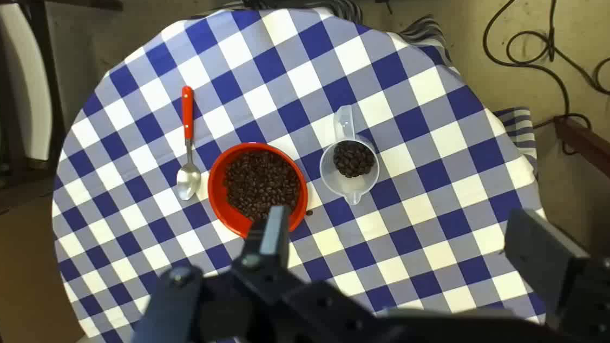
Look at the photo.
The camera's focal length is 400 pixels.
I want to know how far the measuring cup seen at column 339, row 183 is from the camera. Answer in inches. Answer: The depth of the measuring cup seen at column 339, row 183 is 23.9 inches.
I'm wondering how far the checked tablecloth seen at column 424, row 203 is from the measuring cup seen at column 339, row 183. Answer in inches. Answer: The segment joining the measuring cup seen at column 339, row 183 and the checked tablecloth seen at column 424, row 203 has a length of 5.5 inches.
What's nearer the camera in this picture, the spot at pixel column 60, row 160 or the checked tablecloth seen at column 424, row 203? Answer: Between the checked tablecloth seen at column 424, row 203 and the spot at pixel column 60, row 160, the nearer to the camera turns out to be the checked tablecloth seen at column 424, row 203.
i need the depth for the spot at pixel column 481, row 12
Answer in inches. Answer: The estimated depth of the spot at pixel column 481, row 12 from the camera is 46.9 inches.
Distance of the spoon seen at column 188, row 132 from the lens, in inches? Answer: From the viewpoint of this photo, the spoon seen at column 188, row 132 is 26.4 inches away.
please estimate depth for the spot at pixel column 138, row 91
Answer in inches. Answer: The camera sees the spot at pixel column 138, row 91 at a depth of 26.6 inches.
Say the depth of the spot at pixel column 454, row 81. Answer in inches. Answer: The estimated depth of the spot at pixel column 454, row 81 from the camera is 22.3 inches.
